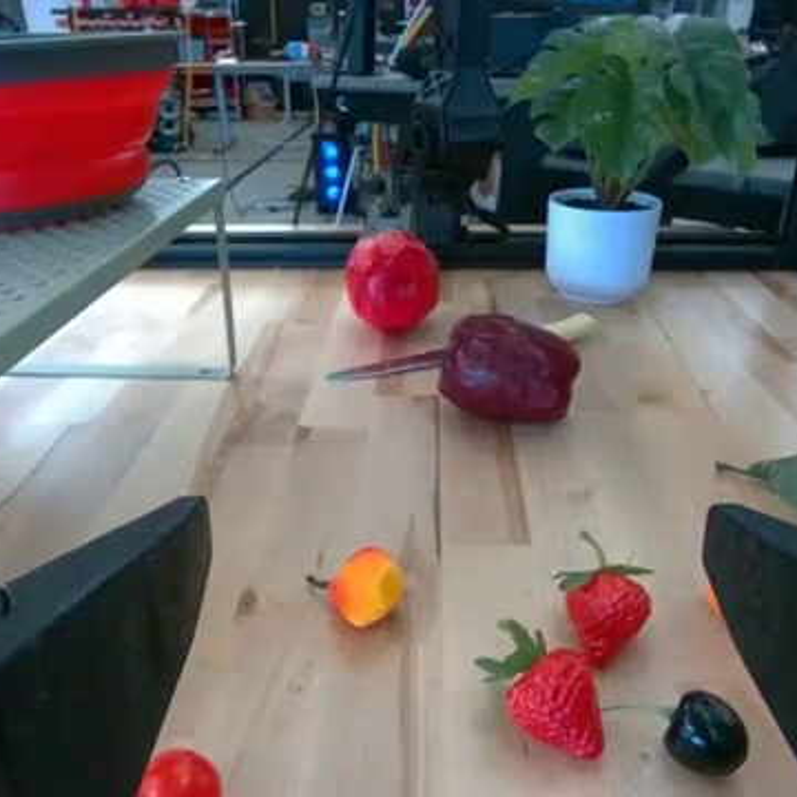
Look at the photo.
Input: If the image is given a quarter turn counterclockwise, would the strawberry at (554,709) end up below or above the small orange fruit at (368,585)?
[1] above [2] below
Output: [1]
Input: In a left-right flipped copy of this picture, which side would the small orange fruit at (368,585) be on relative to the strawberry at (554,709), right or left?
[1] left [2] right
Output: [2]
